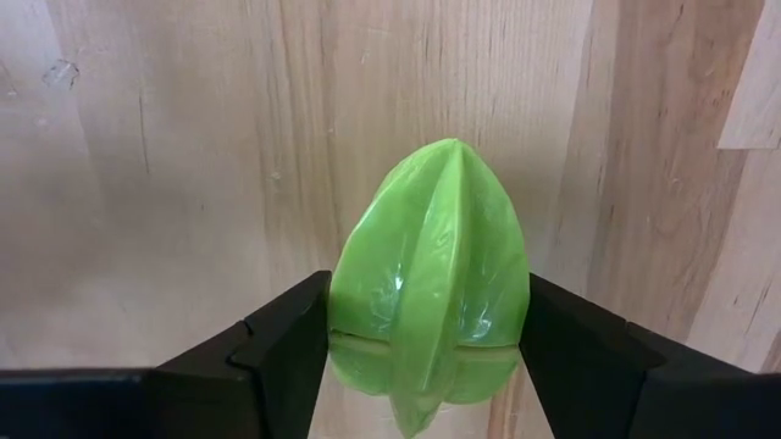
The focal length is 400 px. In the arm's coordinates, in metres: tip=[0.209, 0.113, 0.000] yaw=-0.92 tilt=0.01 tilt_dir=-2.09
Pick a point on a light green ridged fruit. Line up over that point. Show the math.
Light green ridged fruit: at (427, 274)
Spot straight below the gripper: (429, 292)
Gap right in the image ≈ -0.002 m
Gap up in the image ≈ 0.017 m
Image right, in the arm's axes = (cos(yaw), sin(yaw)) = (cos(-0.92), sin(-0.92)) = (0.606, -0.796)
Image up, in the arm's axes = (-sin(yaw), cos(yaw)) = (0.796, 0.606)
Move = gap right × image right + gap up × image up = -0.002 × (0.606, -0.796) + 0.017 × (0.796, 0.606) = (0.012, 0.012) m
New position = tip + move = (0.209, 0.113) + (0.012, 0.012) = (0.221, 0.125) m
Distance to move = √(0.012² + 0.012²) = 0.017 m
Lined up to begin with (within 0.02 m)? 0.017 < 0.02, so yes
